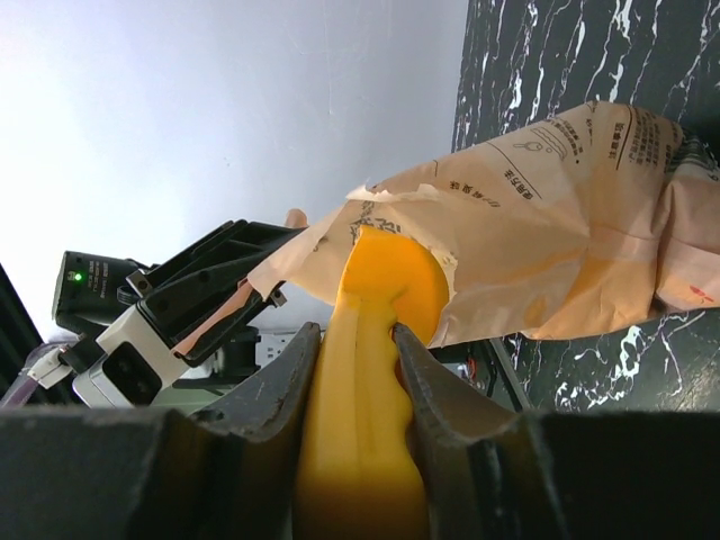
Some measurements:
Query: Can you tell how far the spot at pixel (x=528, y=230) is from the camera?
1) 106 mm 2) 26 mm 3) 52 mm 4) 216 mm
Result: 4
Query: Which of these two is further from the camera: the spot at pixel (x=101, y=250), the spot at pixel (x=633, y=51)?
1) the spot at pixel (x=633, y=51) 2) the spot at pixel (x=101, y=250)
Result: 2
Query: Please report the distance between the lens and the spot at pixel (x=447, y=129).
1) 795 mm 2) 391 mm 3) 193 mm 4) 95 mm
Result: 1
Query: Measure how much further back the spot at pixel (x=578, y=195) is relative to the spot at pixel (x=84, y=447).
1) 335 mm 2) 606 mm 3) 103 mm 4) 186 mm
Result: 4
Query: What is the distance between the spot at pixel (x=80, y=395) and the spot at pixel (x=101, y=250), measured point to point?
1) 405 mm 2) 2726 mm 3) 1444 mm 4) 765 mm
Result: 4
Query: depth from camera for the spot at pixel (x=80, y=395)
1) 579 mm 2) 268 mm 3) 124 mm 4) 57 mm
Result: 2
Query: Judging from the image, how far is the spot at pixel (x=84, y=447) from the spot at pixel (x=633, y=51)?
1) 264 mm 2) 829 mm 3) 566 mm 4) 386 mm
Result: 4
